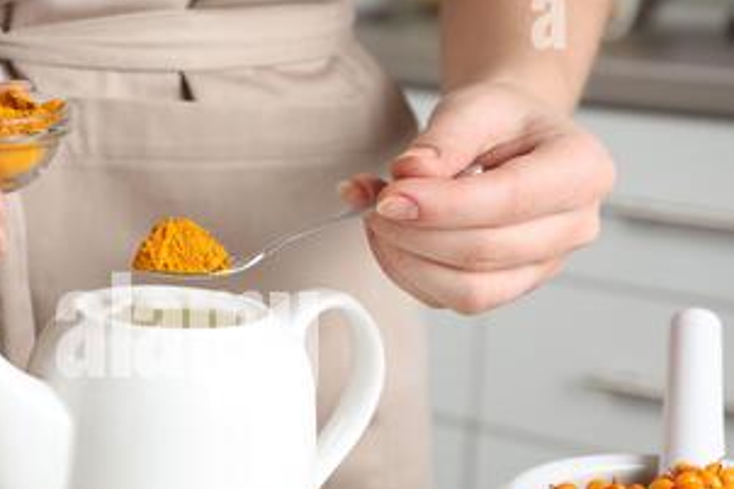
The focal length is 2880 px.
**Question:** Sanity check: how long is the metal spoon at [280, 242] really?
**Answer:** 15.0 cm

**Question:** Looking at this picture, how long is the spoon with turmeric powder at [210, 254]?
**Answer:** 14.5 cm

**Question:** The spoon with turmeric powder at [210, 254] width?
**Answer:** 2.5 cm

